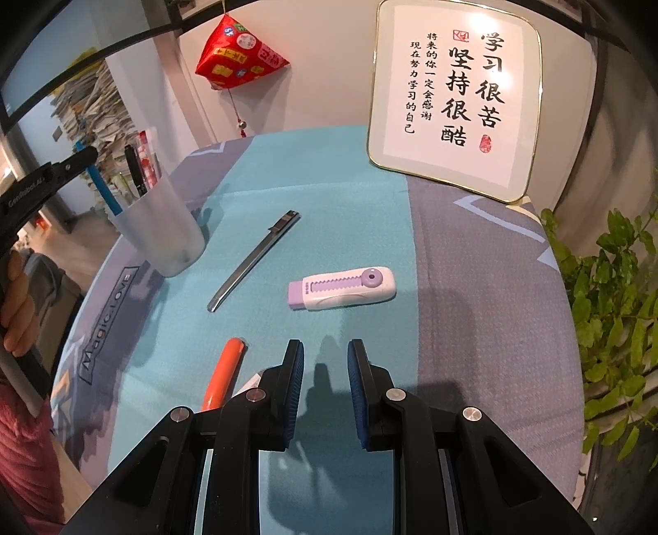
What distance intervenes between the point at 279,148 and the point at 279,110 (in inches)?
11.81

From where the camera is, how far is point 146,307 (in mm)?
219

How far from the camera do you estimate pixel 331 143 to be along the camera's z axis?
334 millimetres

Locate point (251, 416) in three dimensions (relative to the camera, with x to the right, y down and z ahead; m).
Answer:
(-0.023, 0.042, 0.068)

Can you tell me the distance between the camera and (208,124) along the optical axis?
589mm

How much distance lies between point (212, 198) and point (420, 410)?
33.5 cm

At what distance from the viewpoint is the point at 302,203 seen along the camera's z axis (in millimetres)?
262

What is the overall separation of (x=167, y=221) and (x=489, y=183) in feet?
1.07

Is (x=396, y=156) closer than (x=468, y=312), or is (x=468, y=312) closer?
(x=468, y=312)

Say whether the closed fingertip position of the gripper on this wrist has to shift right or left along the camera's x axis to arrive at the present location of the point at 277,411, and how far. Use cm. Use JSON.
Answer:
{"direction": "left", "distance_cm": 1.7}

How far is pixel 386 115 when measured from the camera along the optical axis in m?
0.24

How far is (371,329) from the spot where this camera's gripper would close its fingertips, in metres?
0.05

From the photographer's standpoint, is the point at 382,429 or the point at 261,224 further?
the point at 261,224

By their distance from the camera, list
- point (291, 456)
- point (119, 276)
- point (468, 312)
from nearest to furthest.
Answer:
point (291, 456) → point (468, 312) → point (119, 276)

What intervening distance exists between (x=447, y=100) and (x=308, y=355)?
0.929 ft

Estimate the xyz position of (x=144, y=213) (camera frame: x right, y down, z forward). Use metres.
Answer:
(-0.158, -0.059, 0.172)

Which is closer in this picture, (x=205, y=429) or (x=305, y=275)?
(x=205, y=429)

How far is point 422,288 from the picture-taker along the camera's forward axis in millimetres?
185

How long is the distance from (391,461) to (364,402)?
85 millimetres

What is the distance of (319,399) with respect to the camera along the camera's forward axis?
0.15 meters

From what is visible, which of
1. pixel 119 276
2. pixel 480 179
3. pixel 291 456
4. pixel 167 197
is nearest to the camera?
pixel 291 456

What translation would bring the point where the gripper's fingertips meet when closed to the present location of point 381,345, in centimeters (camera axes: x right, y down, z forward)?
(3.6, 0.7, 3.7)

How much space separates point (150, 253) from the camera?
205mm

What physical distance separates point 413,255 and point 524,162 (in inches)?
6.79

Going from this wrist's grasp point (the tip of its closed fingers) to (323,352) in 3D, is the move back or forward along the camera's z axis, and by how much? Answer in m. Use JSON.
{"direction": "forward", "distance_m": 0.041}

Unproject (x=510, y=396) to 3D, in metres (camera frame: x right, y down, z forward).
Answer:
(0.125, 0.078, 0.125)
